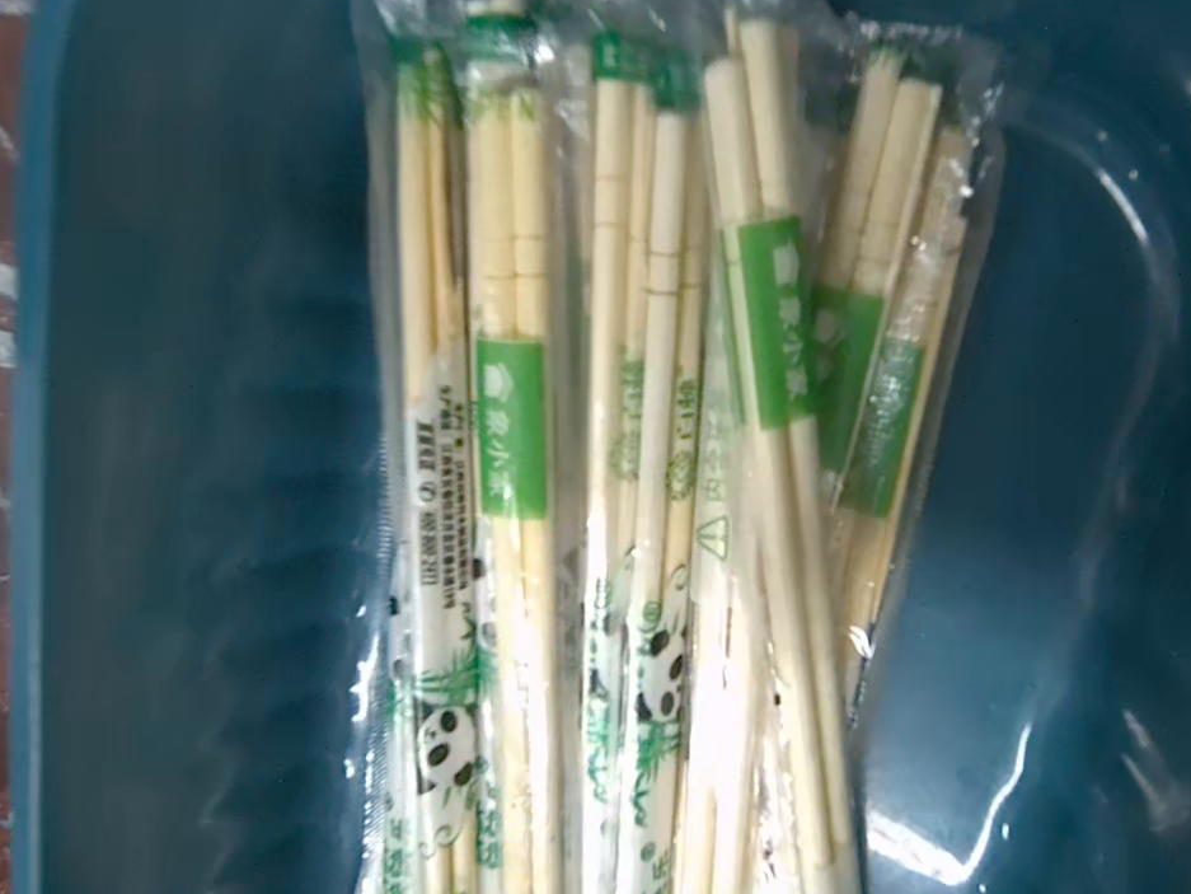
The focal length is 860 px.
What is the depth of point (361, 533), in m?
0.175
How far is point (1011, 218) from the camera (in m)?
0.134
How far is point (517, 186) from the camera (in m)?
0.129
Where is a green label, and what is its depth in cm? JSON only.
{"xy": [512, 403], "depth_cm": 13.7}
